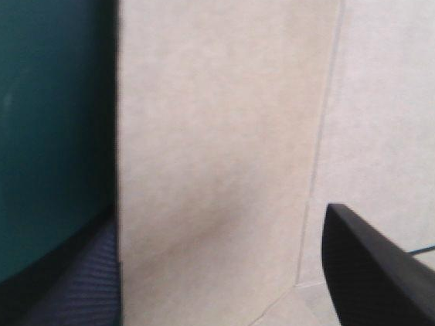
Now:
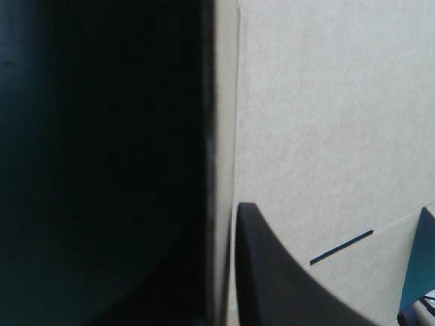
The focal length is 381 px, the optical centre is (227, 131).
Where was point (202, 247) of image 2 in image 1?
on the gripper
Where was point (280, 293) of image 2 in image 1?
on the gripper
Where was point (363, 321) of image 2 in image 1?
on the gripper
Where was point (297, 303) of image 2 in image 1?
on the gripper
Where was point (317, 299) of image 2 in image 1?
on the gripper
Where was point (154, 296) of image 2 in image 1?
on the gripper
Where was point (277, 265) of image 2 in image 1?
on the gripper
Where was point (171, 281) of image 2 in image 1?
on the gripper
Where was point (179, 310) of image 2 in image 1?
on the gripper
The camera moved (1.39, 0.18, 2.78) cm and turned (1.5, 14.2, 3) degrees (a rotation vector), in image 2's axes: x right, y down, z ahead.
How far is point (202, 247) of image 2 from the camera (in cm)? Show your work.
Same point in image 1: it moves with the camera, so can't triangulate
Depth ≈ 9.0 cm
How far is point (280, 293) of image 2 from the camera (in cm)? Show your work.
Same point in image 1: it moves with the camera, so can't triangulate
Depth ≈ 7.1 cm
